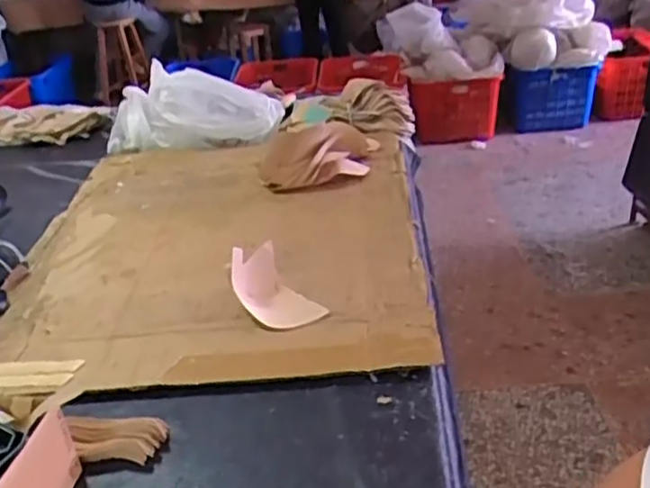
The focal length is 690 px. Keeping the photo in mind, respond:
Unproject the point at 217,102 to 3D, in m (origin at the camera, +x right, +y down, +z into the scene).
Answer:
(-0.237, -0.312, 1.509)

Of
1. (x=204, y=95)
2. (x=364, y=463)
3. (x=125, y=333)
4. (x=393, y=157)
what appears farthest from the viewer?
(x=204, y=95)

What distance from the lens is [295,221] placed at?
1.060 metres

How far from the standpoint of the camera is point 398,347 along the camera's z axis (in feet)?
2.656

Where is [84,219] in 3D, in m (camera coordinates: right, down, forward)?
(-0.430, -0.044, 1.225)

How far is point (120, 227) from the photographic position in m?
1.148

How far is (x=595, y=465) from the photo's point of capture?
1631mm

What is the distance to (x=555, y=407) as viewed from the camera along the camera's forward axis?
5.835 feet

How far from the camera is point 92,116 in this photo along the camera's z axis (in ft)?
5.887

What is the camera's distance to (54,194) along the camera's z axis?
134.6 centimetres

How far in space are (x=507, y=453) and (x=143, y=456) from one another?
1187 mm

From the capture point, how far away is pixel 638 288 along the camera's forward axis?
216.7 centimetres

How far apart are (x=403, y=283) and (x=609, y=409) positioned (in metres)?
1.106

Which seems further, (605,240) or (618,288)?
(605,240)

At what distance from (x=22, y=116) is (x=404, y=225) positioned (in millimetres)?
1293

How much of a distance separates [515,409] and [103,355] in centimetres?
124.5

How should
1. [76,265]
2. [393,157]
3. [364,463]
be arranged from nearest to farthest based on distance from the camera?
[364,463]
[76,265]
[393,157]

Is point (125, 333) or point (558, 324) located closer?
point (125, 333)

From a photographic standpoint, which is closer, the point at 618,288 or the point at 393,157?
the point at 393,157

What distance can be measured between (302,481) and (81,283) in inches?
20.18

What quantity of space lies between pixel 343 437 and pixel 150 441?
0.202 meters

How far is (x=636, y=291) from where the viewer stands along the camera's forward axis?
215.5 cm

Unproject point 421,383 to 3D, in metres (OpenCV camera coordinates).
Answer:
(0.109, 0.157, 0.773)
